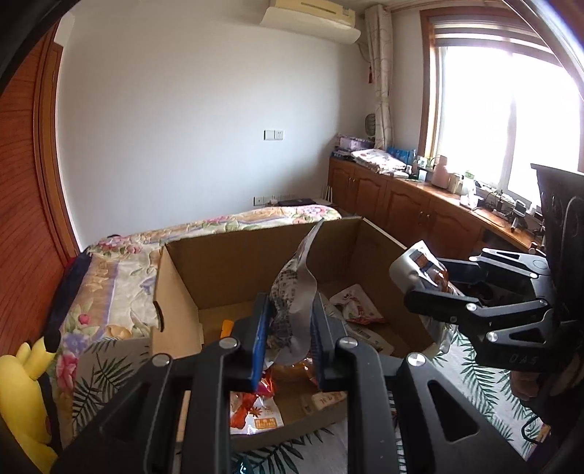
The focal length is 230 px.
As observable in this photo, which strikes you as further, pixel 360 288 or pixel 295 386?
pixel 360 288

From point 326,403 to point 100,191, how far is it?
6.684ft

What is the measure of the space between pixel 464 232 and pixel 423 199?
0.346m

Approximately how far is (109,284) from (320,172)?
77.64 inches

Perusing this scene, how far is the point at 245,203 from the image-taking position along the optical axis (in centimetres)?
197.0

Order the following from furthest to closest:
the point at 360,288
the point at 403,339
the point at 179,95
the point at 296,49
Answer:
the point at 296,49, the point at 179,95, the point at 360,288, the point at 403,339

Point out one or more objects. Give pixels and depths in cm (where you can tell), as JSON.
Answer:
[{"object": "yellow plush toy", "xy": [22, 383]}, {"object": "open cardboard box", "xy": [256, 255], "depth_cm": 31.1}, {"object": "silver-and-blue snack pouch", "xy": [292, 284], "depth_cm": 10.8}, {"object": "floral quilt", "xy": [120, 263], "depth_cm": 75.1}]

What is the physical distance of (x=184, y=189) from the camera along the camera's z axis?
167.1 cm

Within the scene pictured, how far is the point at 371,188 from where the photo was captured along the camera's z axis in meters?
1.654

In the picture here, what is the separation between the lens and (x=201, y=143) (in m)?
1.554

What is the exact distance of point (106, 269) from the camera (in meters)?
0.681

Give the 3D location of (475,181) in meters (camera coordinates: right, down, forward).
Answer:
(1.294, -0.426, 1.134)

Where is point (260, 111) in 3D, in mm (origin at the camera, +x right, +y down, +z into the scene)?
(-248, -1074, 1605)

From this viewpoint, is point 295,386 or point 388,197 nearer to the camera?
point 295,386

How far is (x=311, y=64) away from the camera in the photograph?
152.5cm

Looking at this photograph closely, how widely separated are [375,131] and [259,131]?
1016mm

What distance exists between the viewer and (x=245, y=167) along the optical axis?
180.7 cm

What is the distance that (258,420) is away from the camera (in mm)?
173
